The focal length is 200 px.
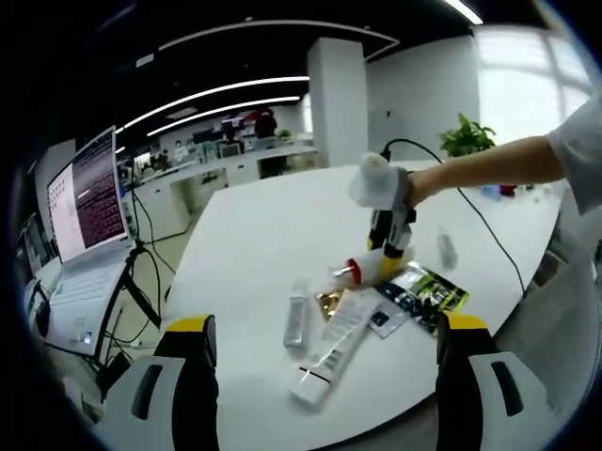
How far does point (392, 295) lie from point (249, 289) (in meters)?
0.256

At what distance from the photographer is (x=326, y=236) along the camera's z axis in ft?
1.611

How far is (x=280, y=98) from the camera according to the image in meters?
4.490

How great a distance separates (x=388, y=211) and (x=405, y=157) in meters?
2.947

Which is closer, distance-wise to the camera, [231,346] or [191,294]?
[231,346]

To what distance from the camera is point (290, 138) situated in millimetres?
4731

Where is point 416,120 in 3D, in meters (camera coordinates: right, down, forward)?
(1.386, -1.615, 2.330)

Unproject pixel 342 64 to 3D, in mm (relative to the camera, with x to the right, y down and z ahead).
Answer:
(304, -2309, 2014)

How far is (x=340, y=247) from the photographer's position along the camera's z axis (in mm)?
445

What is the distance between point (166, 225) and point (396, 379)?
281.7 cm

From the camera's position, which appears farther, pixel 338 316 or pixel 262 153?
pixel 262 153

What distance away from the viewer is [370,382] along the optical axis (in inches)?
7.31

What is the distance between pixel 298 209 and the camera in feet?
2.124

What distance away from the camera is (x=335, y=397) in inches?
6.81

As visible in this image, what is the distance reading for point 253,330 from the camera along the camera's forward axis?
0.880 ft

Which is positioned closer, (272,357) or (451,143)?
(272,357)

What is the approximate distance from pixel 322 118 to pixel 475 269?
2.780m

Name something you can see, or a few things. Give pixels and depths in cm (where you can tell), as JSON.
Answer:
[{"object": "open laptop", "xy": [89, 197]}, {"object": "small clear bottle", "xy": [297, 316]}, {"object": "red label", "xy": [354, 271], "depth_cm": 32.4}, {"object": "white tube", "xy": [346, 324], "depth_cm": 24.3}, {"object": "round white table", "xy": [263, 225], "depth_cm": 57.2}]
